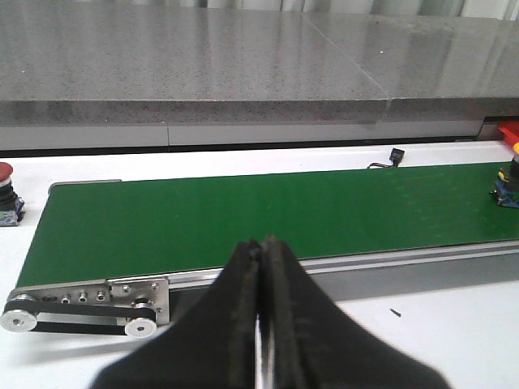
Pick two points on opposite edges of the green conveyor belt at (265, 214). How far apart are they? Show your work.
True size ≈ 53.0 cm
Edge pixels: (34, 236), (487, 193)
Apparent size = √((487 − 34)² + (236 − 193)²) = 455 px
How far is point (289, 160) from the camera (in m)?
0.683
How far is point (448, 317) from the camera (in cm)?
44.5
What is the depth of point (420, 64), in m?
0.847
